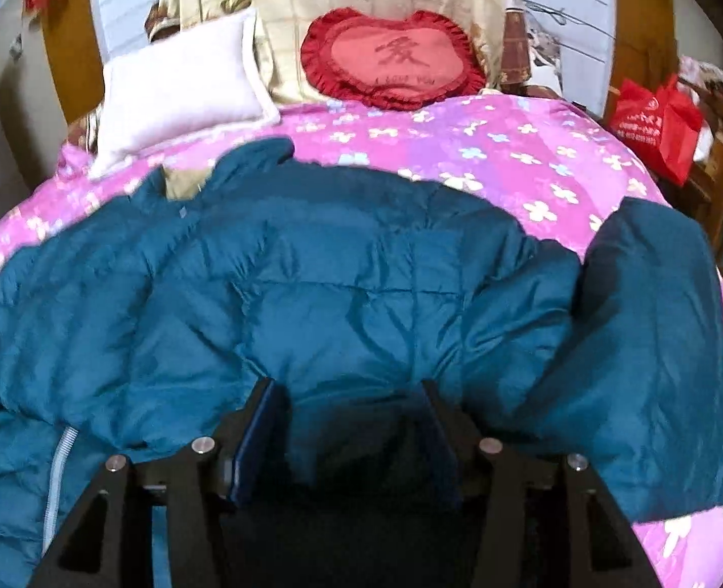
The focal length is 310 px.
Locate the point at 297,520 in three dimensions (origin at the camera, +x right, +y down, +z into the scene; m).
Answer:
(-0.019, 0.071, 0.077)

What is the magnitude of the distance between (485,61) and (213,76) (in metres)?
0.627

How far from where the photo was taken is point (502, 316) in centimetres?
13.6

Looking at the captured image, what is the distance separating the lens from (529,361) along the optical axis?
0.110 meters

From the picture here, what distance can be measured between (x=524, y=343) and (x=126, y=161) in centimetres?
69.0

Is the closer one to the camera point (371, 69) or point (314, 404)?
point (314, 404)

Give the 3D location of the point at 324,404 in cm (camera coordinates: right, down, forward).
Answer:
(-1.4, 4.2, 11.1)

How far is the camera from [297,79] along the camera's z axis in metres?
0.630

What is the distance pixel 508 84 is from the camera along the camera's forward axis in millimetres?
567

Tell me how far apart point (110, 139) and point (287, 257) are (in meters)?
0.635

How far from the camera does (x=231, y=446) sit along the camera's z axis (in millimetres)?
70

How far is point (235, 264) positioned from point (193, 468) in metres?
0.113

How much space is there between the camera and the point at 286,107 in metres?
0.586

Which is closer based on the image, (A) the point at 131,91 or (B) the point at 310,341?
(B) the point at 310,341

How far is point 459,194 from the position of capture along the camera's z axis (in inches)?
8.68

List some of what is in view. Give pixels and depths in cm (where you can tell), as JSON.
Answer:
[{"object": "jacket", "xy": [307, 288], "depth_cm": 14.1}, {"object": "red bag", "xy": [661, 121]}, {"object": "sleeve", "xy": [661, 339]}]

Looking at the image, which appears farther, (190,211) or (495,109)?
(495,109)

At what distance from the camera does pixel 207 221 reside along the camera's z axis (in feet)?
0.614
